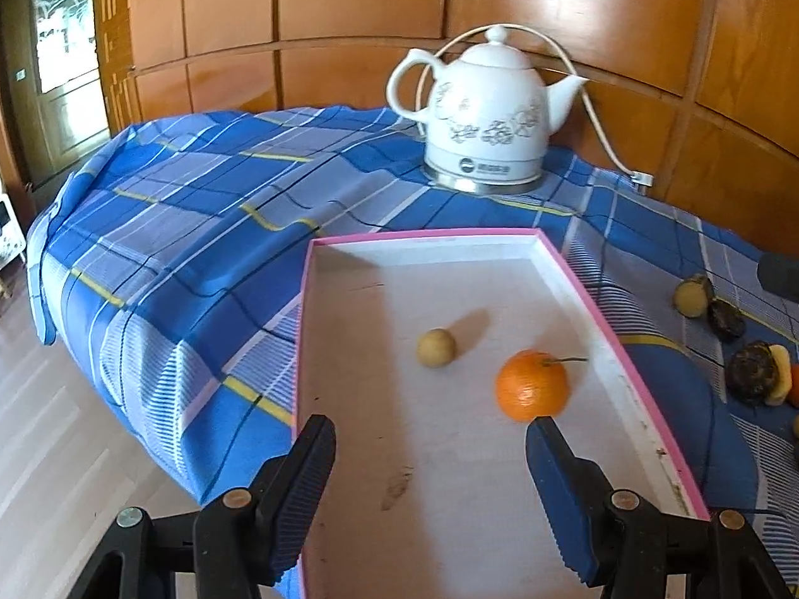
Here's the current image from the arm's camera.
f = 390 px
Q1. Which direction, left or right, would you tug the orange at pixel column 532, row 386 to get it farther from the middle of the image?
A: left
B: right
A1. B

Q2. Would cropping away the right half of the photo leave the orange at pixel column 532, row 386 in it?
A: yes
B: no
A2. B

